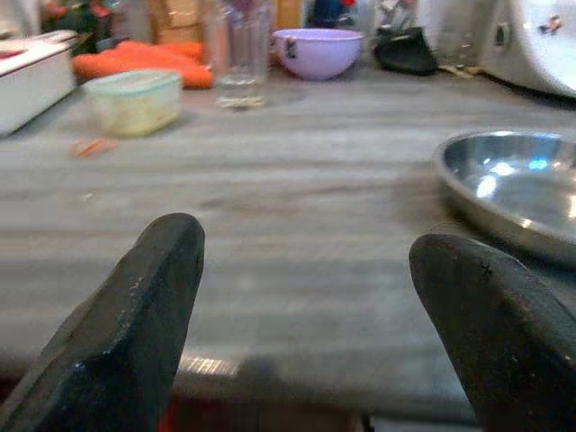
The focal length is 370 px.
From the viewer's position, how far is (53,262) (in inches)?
7.55

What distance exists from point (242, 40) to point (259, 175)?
0.190 metres

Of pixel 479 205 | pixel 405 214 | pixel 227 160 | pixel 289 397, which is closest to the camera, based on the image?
pixel 289 397

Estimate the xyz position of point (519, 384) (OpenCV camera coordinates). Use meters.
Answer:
(0.040, 0.030, 0.062)

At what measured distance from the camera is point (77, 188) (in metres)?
0.259

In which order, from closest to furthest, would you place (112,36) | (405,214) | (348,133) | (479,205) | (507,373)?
(507,373)
(479,205)
(405,214)
(348,133)
(112,36)

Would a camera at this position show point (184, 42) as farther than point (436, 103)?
Yes

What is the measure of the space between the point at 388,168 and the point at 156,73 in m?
0.259

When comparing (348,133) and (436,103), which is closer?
(348,133)

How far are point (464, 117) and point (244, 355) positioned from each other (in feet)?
1.262

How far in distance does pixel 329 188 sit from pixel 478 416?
20.0 centimetres

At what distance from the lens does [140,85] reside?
33.3cm

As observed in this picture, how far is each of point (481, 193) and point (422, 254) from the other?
0.175 m

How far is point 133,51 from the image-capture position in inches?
20.65

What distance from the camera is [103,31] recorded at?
22.47 inches

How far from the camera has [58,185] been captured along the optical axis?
0.262 m

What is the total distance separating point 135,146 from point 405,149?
0.244 meters

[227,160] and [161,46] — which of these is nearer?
[227,160]

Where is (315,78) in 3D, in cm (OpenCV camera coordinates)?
(3.8, -21.0, 56.4)

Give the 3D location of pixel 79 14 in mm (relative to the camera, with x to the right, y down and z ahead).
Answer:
(-326, -306, 555)

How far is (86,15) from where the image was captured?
0.557 meters

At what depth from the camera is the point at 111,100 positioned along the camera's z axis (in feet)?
1.076

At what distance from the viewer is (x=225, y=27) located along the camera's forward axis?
15.02 inches
